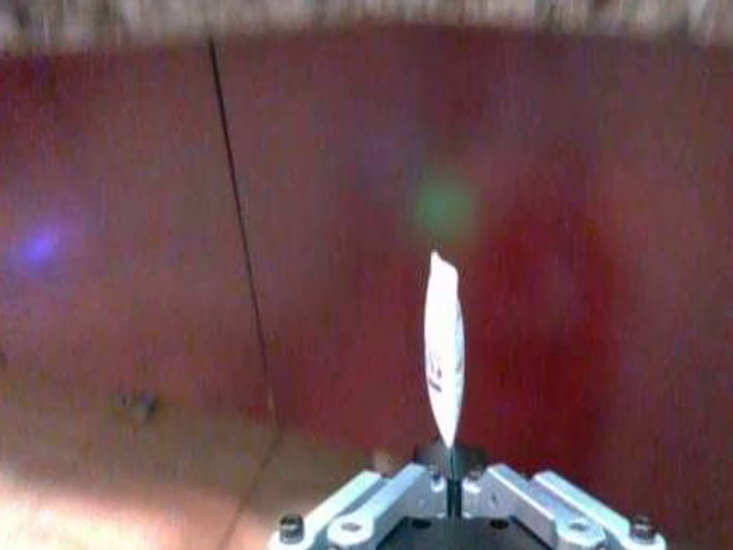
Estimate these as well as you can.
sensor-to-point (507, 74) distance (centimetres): 37
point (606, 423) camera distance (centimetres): 46
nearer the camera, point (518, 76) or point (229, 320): point (518, 76)
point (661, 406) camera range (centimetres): 43
